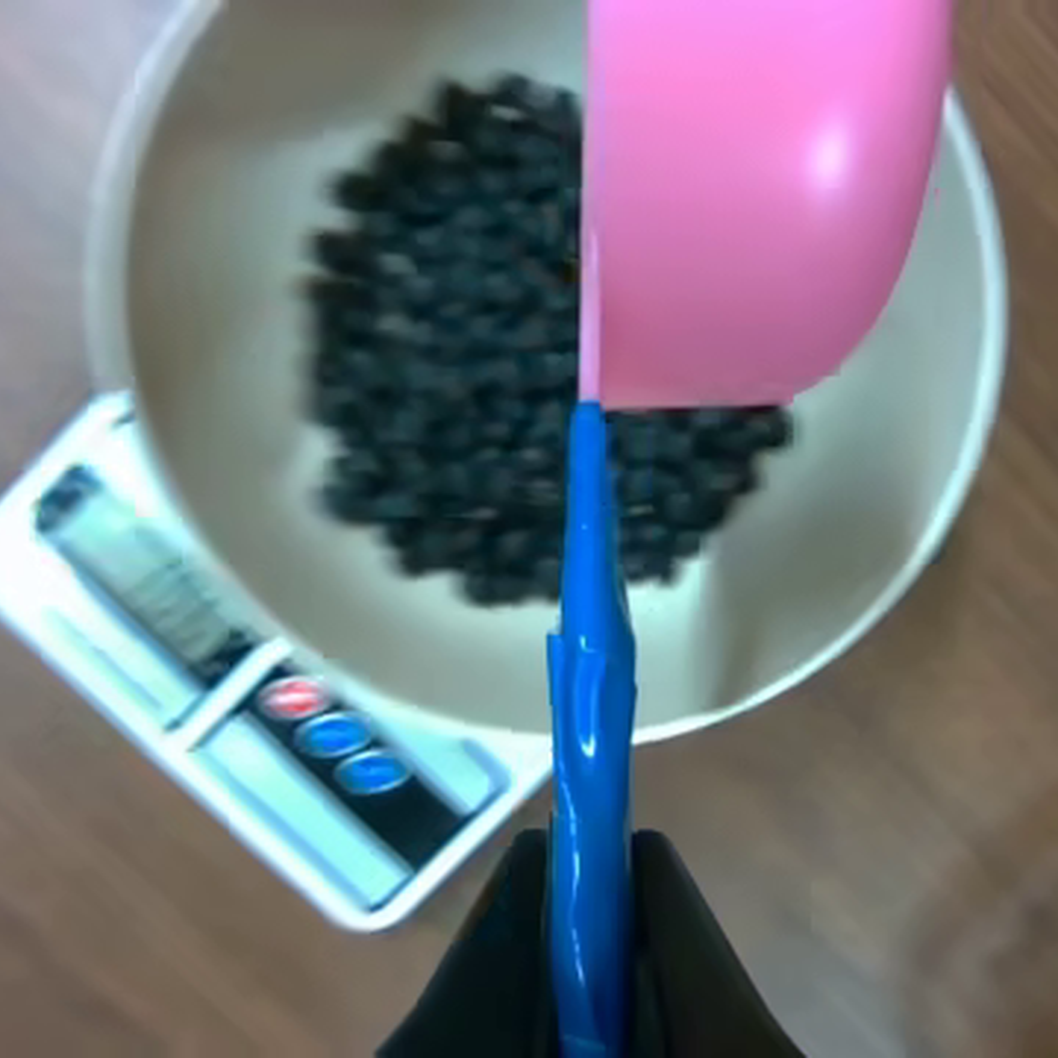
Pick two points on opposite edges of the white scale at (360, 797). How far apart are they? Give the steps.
True span ≈ 15.3 cm
Opposite edges: (22, 476), (463, 856)
Span in pixels = √((463 − 22)² + (856 − 476)²) = 582 px
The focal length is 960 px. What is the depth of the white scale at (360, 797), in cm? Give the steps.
Depth = focal length × true span / span in pixels = 960 × 15.3 / 582 = 25.2 cm
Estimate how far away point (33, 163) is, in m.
0.262
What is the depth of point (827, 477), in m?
0.226
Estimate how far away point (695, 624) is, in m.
0.220
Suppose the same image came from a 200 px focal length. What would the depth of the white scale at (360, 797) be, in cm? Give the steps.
Depth = focal length × true span / span in pixels = 200 × 15.3 / 582 = 5.3 cm
